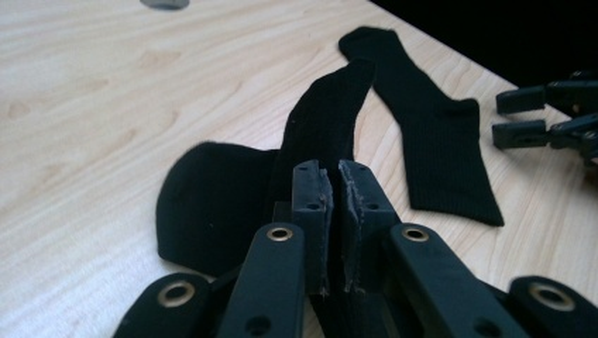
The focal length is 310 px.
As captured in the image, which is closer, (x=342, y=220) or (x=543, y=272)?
(x=342, y=220)

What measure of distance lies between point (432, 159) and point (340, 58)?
0.149 m

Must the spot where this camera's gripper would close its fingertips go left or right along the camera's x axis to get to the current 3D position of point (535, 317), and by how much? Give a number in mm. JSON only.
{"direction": "right", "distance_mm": 28}

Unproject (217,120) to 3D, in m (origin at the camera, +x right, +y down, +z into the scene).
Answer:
(-0.062, -0.038, 0.235)

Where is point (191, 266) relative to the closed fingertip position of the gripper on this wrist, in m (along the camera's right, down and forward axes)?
(-0.067, 0.044, 0.047)

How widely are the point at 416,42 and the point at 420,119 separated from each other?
162 millimetres

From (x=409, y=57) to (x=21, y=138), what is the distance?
367 millimetres

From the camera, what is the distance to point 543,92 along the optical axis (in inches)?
11.77

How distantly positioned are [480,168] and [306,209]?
0.768 feet

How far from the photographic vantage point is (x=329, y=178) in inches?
4.42

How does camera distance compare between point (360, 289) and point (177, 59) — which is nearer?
point (360, 289)

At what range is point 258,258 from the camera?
2.46 inches

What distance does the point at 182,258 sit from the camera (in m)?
0.162

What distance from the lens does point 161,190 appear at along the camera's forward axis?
7.30 inches

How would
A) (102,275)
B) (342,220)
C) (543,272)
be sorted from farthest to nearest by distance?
(543,272) → (102,275) → (342,220)

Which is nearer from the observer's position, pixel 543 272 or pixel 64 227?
pixel 64 227

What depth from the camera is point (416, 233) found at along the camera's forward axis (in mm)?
72

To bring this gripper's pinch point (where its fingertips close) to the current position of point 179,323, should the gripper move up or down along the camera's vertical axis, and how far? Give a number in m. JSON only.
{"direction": "down", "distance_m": 0.018}

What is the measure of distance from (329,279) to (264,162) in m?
0.110

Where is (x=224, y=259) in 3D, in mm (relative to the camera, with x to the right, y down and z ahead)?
(-40, 48, 162)

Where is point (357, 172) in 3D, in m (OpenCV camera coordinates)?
(0.019, 0.001, 0.100)

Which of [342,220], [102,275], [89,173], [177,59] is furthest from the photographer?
[177,59]

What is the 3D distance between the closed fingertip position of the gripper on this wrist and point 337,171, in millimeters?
9

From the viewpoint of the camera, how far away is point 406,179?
23.4 centimetres

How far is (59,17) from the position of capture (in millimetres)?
271

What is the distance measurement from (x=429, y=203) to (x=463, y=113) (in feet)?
0.419

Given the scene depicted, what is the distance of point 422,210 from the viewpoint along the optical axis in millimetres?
221
